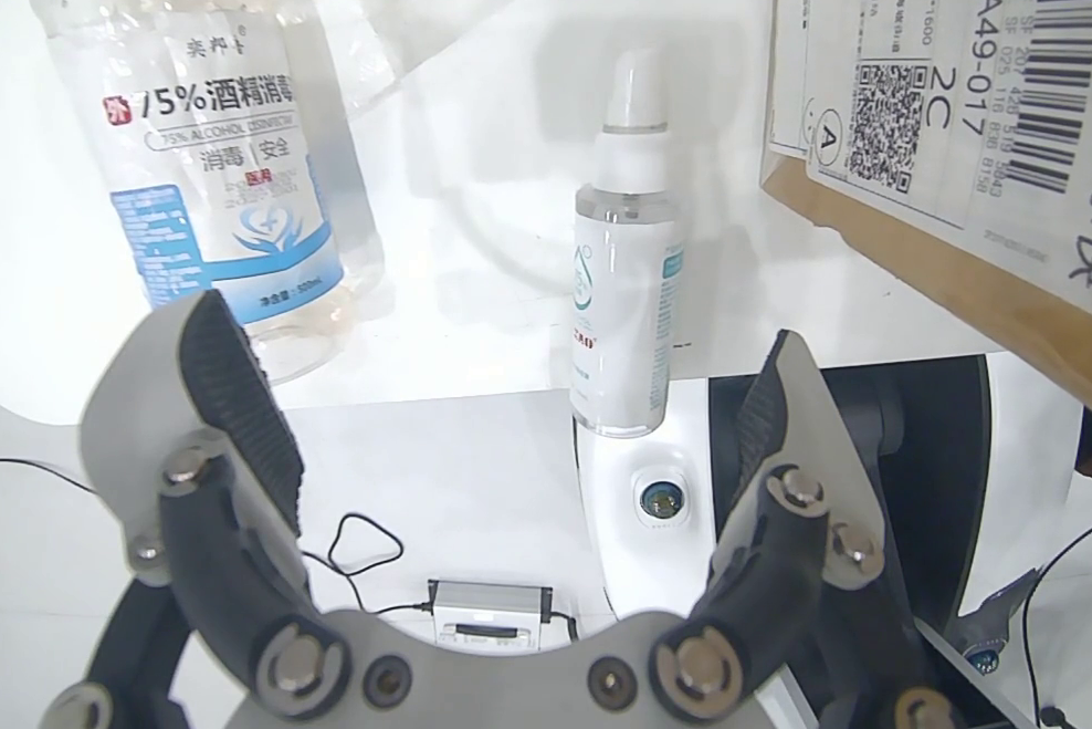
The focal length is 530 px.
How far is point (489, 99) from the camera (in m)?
0.19
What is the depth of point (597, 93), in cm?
19.0
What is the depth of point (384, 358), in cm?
24.6
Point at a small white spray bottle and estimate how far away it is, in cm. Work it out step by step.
Pixel: (629, 220)
Endpoints: (623, 437), (634, 51)
Apparent size = √((634 − 623)² + (437 − 51)²) = 386 px
True size ≈ 13.7 cm
Depth = focal length × true size / apparent size = 530 × 13.7 / 386 = 18.8 cm
